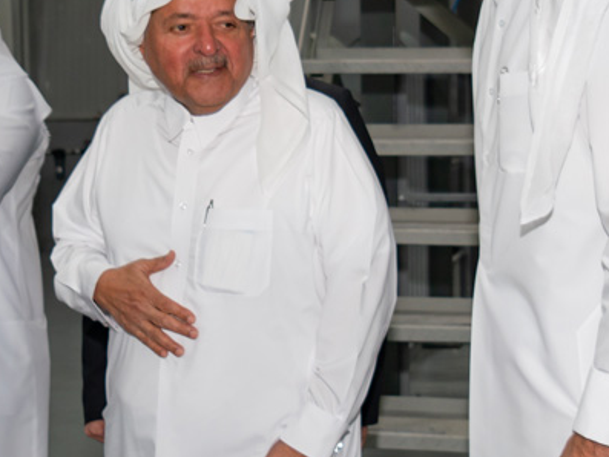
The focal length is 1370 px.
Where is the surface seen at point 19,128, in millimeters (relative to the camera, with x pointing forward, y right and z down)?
(3624, -753, -265)

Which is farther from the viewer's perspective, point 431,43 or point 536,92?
point 431,43

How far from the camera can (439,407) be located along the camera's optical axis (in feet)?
14.3

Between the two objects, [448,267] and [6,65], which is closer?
[6,65]

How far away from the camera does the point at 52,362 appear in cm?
889

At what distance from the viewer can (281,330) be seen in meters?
2.45

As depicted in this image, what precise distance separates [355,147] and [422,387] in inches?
195

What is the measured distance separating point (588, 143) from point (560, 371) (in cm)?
34

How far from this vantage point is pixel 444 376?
25.7ft

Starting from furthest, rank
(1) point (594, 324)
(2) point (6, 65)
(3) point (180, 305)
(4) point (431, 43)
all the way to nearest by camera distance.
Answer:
(4) point (431, 43), (2) point (6, 65), (3) point (180, 305), (1) point (594, 324)

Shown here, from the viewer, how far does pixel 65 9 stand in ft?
39.6

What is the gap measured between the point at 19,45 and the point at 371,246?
389 inches

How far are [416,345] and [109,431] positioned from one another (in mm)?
5535

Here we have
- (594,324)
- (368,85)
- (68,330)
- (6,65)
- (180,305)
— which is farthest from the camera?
(68,330)

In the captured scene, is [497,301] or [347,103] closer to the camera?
[497,301]

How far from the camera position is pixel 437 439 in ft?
13.0

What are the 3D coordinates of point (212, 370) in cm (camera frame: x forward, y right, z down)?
(244, -16, 25)

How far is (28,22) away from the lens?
11961 mm

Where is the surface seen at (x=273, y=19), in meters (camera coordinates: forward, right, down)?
(2.53, -0.06, -0.39)

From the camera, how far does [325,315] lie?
8.03 ft

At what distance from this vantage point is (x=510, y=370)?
2141 mm

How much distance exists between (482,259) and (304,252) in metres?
0.36

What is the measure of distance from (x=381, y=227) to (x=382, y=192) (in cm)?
16
